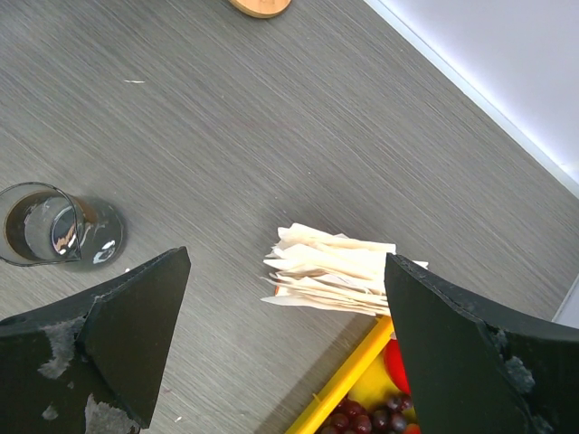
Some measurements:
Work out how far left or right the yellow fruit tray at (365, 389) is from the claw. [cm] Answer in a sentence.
The left/right displacement of the yellow fruit tray at (365, 389) relative to the tool tip is 9.8 centimeters right.
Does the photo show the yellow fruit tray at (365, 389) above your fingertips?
No.
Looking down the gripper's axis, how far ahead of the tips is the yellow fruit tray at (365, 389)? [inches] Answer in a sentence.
In the pointing direction, the distance still to close between the jaws and the yellow fruit tray at (365, 389) is 1.5 inches.
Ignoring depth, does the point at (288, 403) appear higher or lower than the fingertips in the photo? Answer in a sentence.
In the photo, the point at (288, 403) appears lower than the fingertips.
